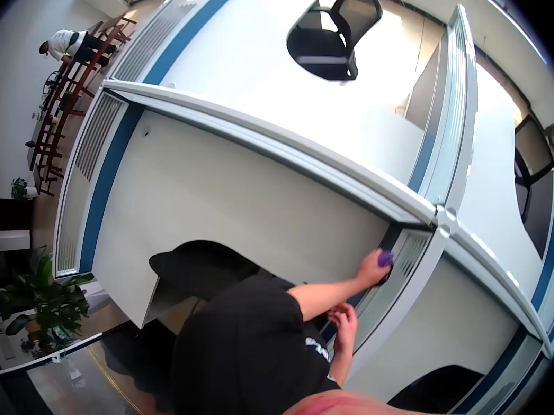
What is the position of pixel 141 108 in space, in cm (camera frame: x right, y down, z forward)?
(-84.1, -64.4, 103.9)

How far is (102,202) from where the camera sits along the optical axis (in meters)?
1.02

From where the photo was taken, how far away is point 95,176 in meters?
0.93

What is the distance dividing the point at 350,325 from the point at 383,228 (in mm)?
430

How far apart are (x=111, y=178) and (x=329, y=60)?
1469mm

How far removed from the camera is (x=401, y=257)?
0.58 m

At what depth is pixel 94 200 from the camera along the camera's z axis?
37.71 inches

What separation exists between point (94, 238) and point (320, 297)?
4.751ft

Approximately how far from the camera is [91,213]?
968 millimetres

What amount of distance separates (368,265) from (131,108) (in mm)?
1434

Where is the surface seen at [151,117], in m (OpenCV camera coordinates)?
(-0.739, -0.553, 1.029)

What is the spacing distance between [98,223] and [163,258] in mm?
627

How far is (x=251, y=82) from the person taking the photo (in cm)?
129.8

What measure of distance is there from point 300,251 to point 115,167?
1188 millimetres

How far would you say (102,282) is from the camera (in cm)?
120.2

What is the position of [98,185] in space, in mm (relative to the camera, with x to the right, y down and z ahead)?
(-1075, -146, 946)

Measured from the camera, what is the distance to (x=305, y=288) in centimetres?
44.7

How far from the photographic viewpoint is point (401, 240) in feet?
1.99
